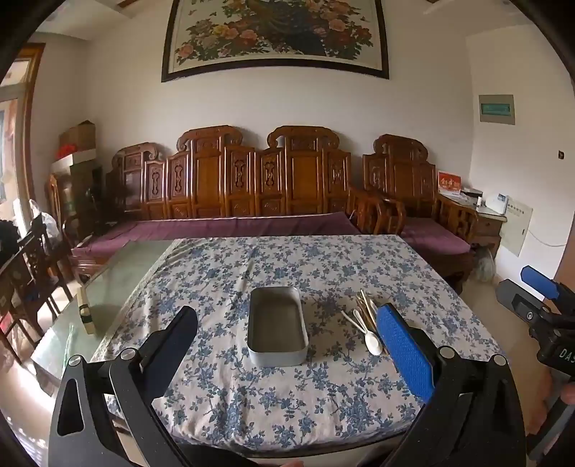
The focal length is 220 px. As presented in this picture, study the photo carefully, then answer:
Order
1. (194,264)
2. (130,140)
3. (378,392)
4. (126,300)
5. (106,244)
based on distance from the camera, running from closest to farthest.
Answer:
(378,392), (126,300), (194,264), (106,244), (130,140)

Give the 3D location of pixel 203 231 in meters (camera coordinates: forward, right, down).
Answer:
(1.310, -0.522, -0.082)

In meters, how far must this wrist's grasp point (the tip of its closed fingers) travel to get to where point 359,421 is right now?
0.342

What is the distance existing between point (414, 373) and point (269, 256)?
0.758 meters

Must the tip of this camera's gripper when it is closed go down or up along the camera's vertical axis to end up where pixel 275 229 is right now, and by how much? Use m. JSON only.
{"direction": "up", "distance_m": 0.125}

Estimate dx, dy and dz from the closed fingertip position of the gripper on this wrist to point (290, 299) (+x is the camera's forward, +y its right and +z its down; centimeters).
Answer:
(44.3, 0.8, 11.0)

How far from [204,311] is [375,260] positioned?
24.18 inches

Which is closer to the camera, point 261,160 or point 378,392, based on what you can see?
point 378,392

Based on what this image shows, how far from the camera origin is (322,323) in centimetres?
51.5

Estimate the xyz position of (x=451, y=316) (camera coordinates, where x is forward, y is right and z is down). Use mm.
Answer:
(489, 480, 211)

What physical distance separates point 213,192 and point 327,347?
4.560ft

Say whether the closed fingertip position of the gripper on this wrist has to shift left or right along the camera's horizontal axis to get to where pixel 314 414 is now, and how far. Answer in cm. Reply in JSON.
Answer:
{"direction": "right", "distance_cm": 4.9}

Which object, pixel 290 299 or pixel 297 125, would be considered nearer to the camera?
pixel 290 299

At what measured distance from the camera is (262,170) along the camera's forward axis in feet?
4.945

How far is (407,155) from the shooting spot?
4.878ft

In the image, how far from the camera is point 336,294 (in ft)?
2.035

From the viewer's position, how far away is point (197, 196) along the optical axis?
60.14 inches

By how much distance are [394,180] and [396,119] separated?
1.714ft

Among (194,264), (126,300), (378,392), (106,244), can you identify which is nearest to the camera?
(378,392)

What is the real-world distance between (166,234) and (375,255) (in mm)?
1221

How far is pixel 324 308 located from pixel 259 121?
1406 mm

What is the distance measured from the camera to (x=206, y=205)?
1.543 m

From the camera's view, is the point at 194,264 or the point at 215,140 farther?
the point at 215,140

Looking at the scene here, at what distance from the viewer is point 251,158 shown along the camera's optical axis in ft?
4.873

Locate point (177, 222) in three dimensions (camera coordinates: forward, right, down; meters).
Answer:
(1.458, -0.796, -0.156)

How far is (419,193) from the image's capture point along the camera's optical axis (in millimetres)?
1553

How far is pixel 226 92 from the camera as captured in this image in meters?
1.314
